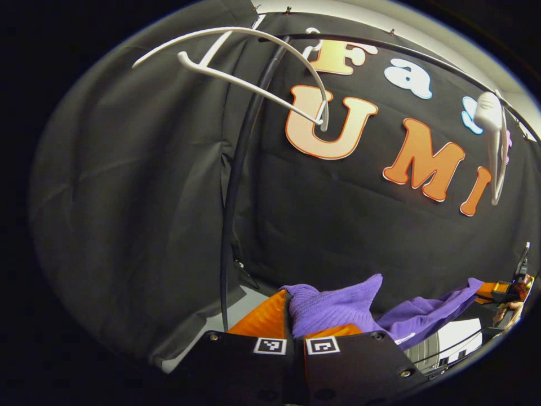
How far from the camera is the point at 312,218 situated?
74.8 cm

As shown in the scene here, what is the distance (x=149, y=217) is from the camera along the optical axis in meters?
0.498

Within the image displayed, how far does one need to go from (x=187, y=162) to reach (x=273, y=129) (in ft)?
1.167

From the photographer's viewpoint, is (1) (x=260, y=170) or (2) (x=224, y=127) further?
(1) (x=260, y=170)

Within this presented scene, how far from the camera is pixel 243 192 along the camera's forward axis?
840 mm

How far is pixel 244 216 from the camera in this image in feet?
2.975

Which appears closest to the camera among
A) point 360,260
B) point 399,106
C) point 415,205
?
point 399,106

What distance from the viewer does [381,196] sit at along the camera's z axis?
605 millimetres

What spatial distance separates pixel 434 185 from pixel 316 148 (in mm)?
526

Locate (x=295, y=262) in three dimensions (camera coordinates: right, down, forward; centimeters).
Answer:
(11.9, 34.6, 87.1)

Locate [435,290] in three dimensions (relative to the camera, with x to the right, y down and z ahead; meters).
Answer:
(0.958, 0.612, 0.603)

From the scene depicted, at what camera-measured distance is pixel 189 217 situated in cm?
64.3

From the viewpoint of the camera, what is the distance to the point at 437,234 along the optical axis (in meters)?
0.546

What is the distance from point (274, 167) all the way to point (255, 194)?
176mm

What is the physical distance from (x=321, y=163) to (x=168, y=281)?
839mm

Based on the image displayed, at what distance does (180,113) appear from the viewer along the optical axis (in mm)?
454

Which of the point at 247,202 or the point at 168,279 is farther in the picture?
the point at 247,202

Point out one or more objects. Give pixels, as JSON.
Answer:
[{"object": "black rail", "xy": [413, 52]}, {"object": "purple garment", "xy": [341, 308]}]
